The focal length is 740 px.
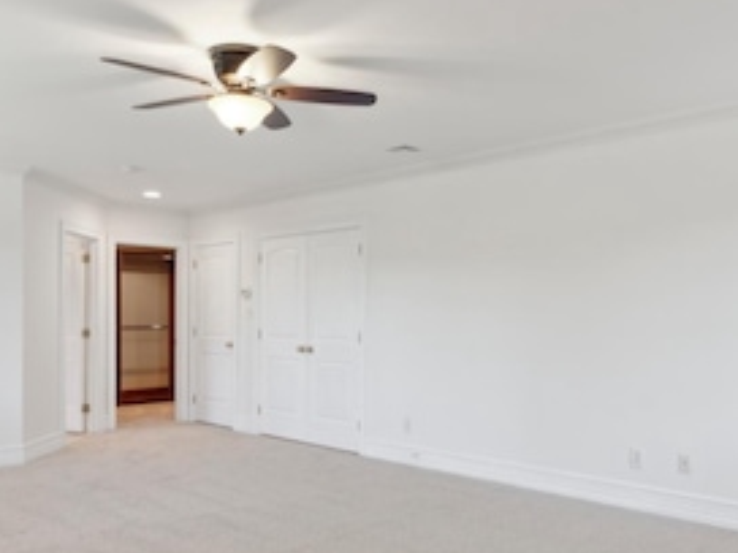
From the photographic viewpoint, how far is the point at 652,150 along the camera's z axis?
184 inches

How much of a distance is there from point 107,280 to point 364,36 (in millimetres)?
5318

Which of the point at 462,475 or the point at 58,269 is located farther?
the point at 58,269

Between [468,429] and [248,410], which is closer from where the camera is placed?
[468,429]

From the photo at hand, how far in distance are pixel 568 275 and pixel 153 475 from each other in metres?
3.41

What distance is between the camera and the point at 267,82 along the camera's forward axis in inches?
128

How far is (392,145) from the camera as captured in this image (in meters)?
5.32

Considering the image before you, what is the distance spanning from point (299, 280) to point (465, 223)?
2092 millimetres

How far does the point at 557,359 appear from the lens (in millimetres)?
5088

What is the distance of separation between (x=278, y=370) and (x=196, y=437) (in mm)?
1040

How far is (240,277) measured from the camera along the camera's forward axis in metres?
7.95

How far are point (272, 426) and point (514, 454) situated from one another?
2973mm

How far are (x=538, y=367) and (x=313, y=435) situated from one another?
8.67ft

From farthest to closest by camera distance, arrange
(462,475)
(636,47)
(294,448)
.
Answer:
(294,448)
(462,475)
(636,47)

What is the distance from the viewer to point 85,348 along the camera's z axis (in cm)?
776

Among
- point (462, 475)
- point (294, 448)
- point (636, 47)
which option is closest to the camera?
point (636, 47)

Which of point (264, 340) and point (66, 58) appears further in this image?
point (264, 340)

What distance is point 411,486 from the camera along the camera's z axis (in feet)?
17.2

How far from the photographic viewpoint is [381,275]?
21.0 ft

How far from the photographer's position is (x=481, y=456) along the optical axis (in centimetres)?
552

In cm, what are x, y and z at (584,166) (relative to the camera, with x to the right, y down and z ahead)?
(148, -73, 504)

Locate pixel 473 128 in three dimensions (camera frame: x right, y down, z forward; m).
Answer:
(0.69, -0.93, 4.85)

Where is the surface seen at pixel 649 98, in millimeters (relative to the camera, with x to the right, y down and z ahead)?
(1581, -976, 4151)
